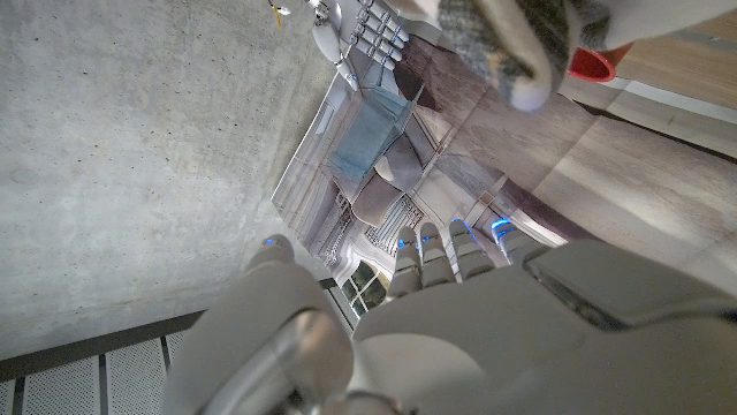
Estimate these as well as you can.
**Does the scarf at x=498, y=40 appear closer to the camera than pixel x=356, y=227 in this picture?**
Yep.

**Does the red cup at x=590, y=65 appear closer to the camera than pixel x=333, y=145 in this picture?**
Yep.

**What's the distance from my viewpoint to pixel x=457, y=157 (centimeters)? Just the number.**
63.4

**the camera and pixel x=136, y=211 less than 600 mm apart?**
Nope.

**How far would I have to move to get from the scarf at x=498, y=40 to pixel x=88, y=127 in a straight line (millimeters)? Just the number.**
1043

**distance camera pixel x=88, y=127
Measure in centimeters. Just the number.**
70.3

